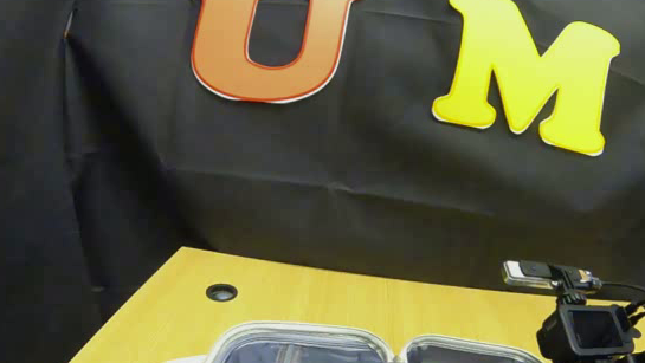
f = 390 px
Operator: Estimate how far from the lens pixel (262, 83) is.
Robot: Pixel (262, 83) appears at a camera distance of 622 millimeters.
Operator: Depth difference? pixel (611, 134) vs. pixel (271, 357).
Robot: In this image, pixel (611, 134) is behind pixel (271, 357) by roughly 179 millimeters.
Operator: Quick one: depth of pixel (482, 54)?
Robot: Pixel (482, 54) appears at a camera distance of 565 millimeters.
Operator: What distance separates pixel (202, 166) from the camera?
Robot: In camera coordinates, pixel (202, 166) has a depth of 658 millimeters.
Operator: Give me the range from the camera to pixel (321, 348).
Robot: Pixel (321, 348) is at a depth of 395 millimeters.
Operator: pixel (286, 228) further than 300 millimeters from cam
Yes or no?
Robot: yes
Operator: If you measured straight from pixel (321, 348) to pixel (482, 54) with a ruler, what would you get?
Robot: The Euclidean distance from pixel (321, 348) to pixel (482, 54) measures 568 millimeters.
